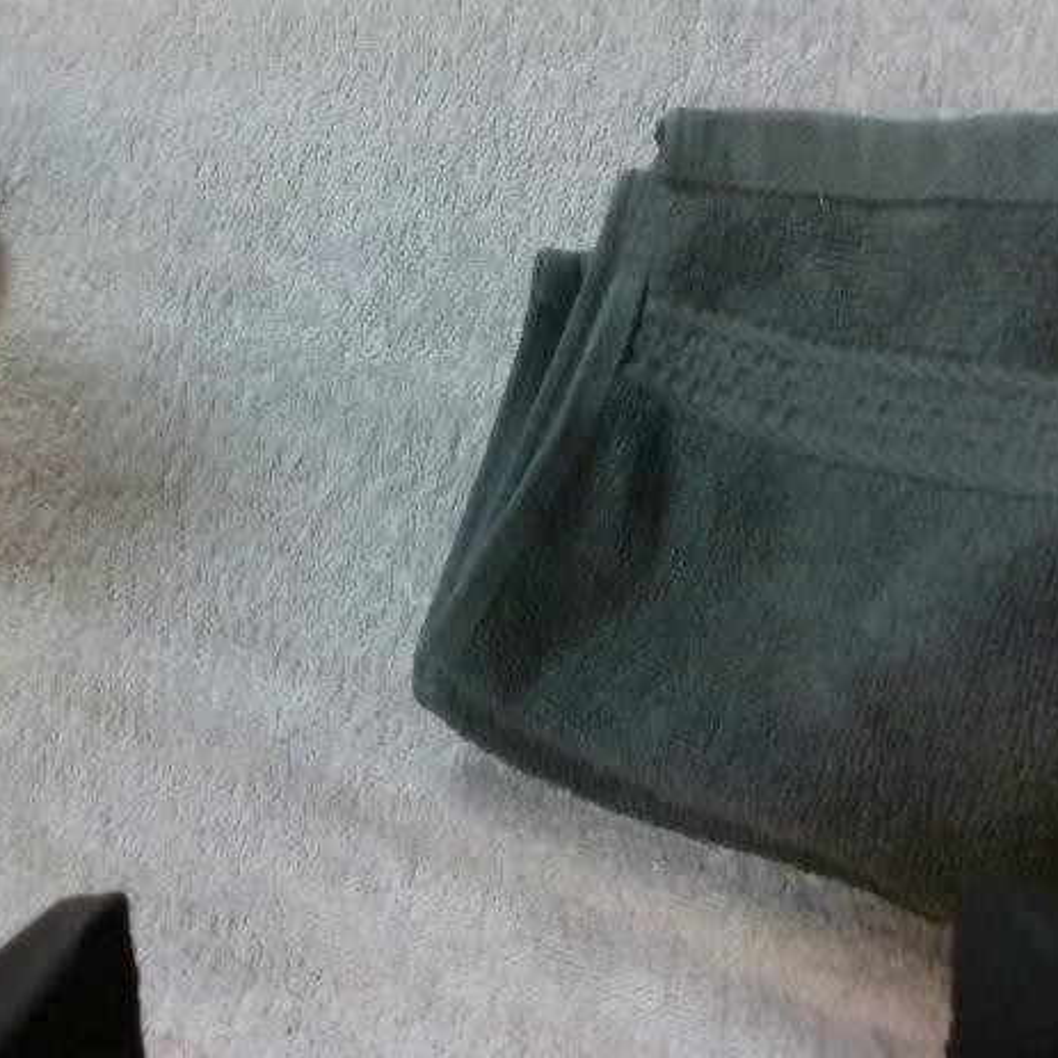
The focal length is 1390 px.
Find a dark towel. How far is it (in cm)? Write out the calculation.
Location: (798, 588)
Opposite edges: (726, 841), (930, 125)
Size in the image = √((930 - 726)² + (841 - 125)²) = 744 px
True size ≈ 16.1 cm
Distance from the camera = focal length × true size / size in the image = 1390 × 16.1 / 744 = 30.1 cm
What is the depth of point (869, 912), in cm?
29.5
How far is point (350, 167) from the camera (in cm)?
40.0
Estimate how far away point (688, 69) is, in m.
0.355
